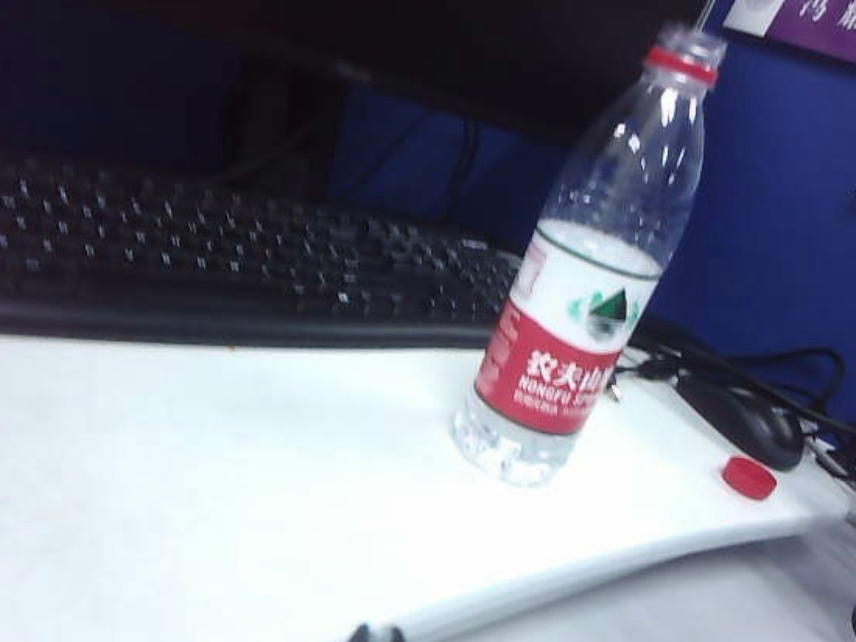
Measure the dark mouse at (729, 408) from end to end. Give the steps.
Physical size ≈ 11.1 cm
Opposite edges: (679, 376), (800, 454)
Apparent size = √((800 − 679)² + (454 − 376)²) = 144 px
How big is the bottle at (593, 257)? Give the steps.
Physical size ≈ 22.3 cm
Opposite edges: (487, 471), (706, 32)
Apparent size = √((706 − 487)² + (471 − 32)²) = 491 px
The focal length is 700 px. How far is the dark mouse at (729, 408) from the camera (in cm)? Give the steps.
Distance = focal length × physical size / apparent size = 700 × 11.1 / 144 = 54.0 cm
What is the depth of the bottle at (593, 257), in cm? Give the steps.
Distance = focal length × physical size / apparent size = 700 × 22.3 / 491 = 31.8 cm
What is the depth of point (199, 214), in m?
0.443
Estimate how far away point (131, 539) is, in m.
0.245
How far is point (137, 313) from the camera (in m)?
0.348
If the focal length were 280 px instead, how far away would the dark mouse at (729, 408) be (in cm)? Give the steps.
Distance = focal length × physical size / apparent size = 280 × 11.1 / 144 = 21.6 cm
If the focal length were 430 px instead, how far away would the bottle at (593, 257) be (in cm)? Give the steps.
Distance = focal length × physical size / apparent size = 430 × 22.3 / 491 = 19.5 cm
